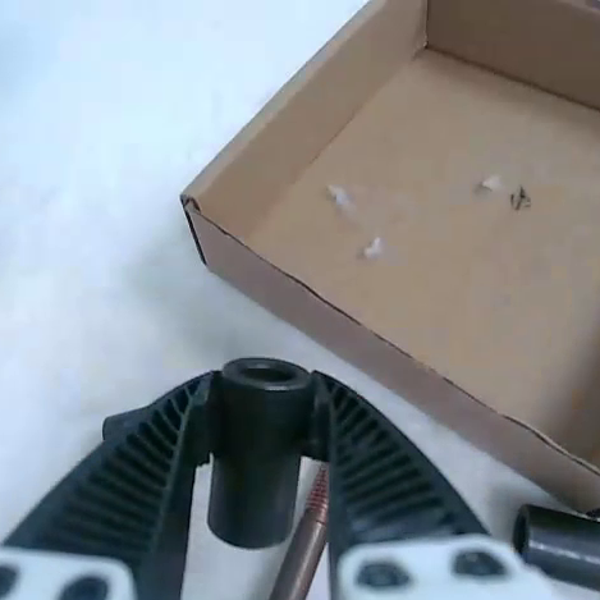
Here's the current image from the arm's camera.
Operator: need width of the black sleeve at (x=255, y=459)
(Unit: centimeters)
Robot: Approx. 1.8 cm
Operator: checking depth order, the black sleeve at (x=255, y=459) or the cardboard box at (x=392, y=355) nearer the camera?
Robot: The black sleeve
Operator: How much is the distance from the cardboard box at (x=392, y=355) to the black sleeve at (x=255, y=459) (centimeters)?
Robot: Approx. 6.1 cm
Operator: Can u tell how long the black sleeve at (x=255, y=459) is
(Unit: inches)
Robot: Approx. 1.6 in
